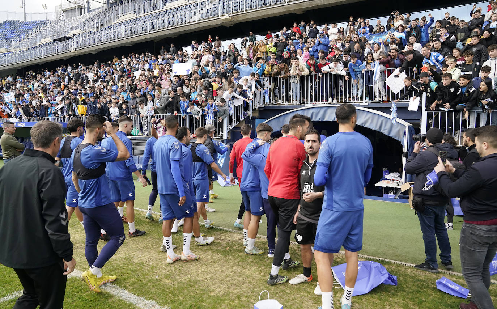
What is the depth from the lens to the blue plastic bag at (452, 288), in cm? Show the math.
Edge pixels: (436, 280), (467, 296)
Real span across the view ≈ 39.7 cm
Span in the image = √((467 − 436)² + (296 − 280)²) = 35 px
Focal length ≈ 340 px
Depth = focal length × real span ÷ span in the image = 340 × 39.7 ÷ 35 = 385.7 cm
